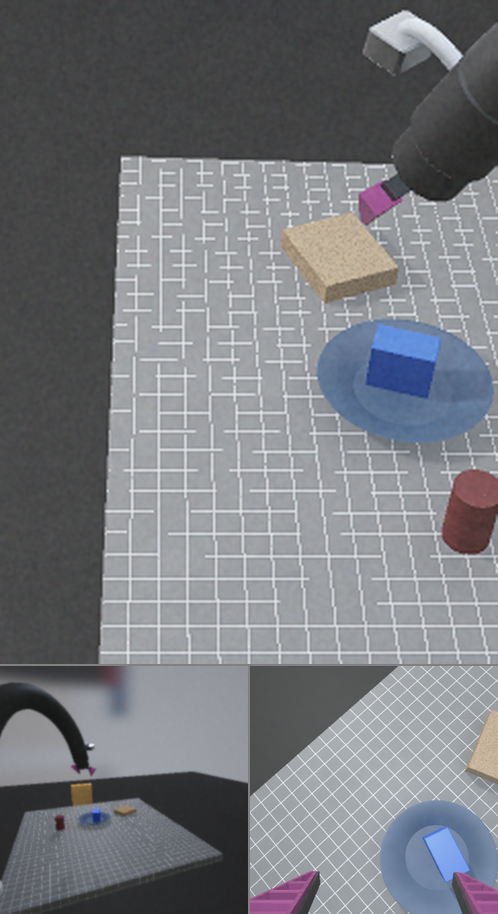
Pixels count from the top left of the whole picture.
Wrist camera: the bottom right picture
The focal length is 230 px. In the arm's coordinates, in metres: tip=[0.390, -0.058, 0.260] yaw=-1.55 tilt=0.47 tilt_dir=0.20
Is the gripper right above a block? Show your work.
Block: pixel (446, 853)
Going straight down, the gripper lands at: (402, 844)
Offset right in the image ≈ 0.057 m
Offset up in the image ≈ -0.006 m
Image right, in the arm's axes = (cos(yaw), sin(yaw)) = (cos(-1.55), sin(-1.55)) = (0.021, -1.000)
Image up, in the arm's axes = (-sin(yaw), cos(yaw)) = (1.000, 0.021)
Move = offset right × image right + offset up × image up = 0.057 × (0.021, -1.000) + (-0.006) × (1.000, 0.021) = (-0.005, -0.057) m
New position = tip + move = (0.390, -0.058) + (-0.005, -0.057) = (0.385, -0.115) m
Distance to move = √((-0.005)² + (-0.057)²) = 0.057 m
Lined up (within 0.02 m)? 0.057 ≥ 0.02, so no
